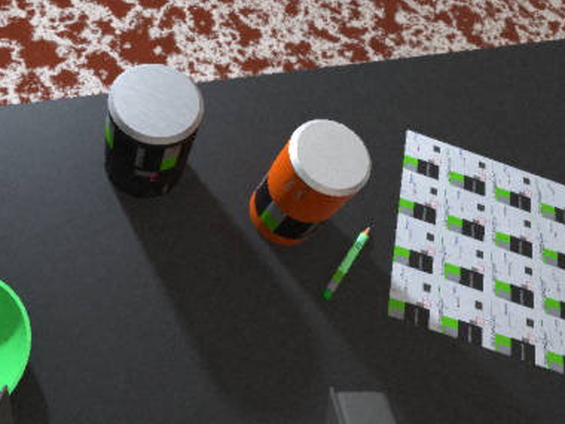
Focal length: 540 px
Which is farther from the spot the photo was taken from, the can at pixel (310, 182) or the pen at pixel (345, 265)?
pen

How much distance separates the camera from the surface at (149, 213) (millimetres)?
479

Tell me how far into the scene the surface at (60, 198) sits, measured from the camera. [millimetres]
456

Which object has the greater depth, the surface at (310, 31) or the surface at (318, 223)?
surface at (310, 31)

Distance from camera to the surface at (473, 371): does it exceed 1200 mm? Return a boolean.
False

